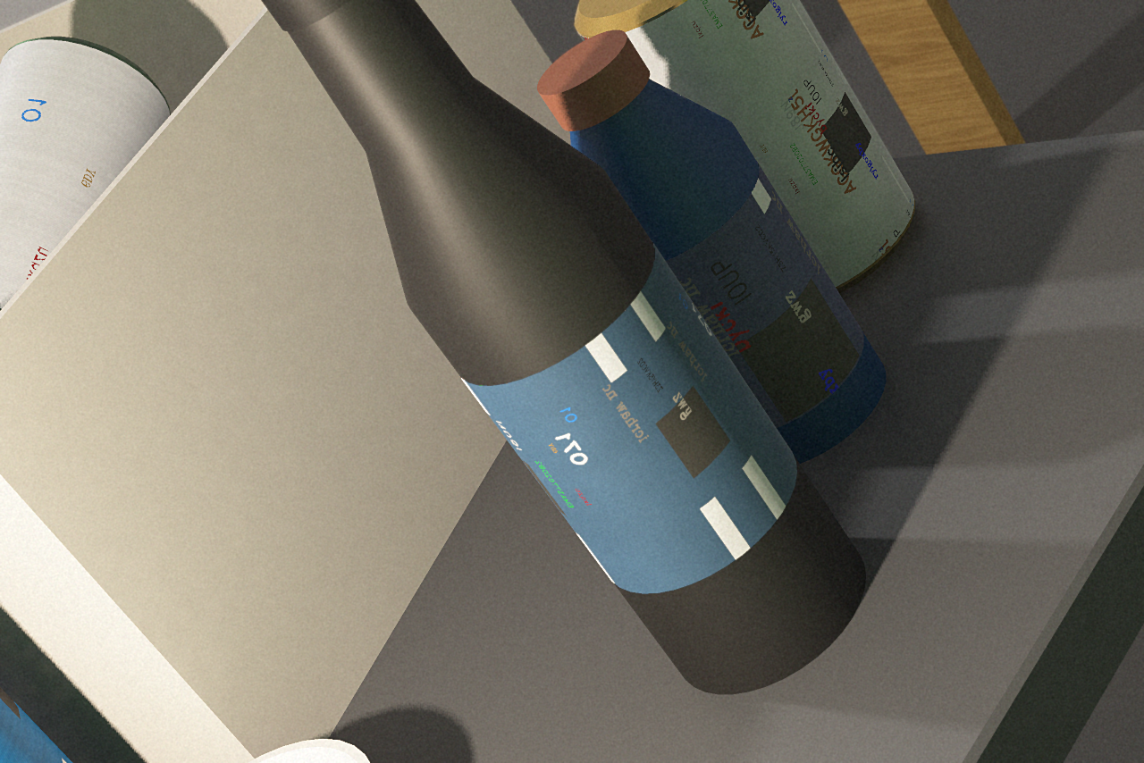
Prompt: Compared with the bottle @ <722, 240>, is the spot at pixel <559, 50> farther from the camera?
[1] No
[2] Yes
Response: 2

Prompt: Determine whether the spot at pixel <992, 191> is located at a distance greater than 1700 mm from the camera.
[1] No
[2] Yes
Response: 1

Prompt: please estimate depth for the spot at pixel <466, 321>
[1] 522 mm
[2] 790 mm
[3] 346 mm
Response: 1

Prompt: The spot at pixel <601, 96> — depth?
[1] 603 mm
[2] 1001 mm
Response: 1

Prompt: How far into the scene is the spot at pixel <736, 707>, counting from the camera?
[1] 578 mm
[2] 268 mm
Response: 1

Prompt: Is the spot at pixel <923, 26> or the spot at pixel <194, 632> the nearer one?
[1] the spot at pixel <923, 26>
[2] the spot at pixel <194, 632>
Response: 2

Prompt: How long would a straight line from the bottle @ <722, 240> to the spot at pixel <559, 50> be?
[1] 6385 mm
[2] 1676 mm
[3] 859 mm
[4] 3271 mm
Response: 4

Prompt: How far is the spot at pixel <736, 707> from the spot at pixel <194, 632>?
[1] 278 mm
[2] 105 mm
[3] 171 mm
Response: 3

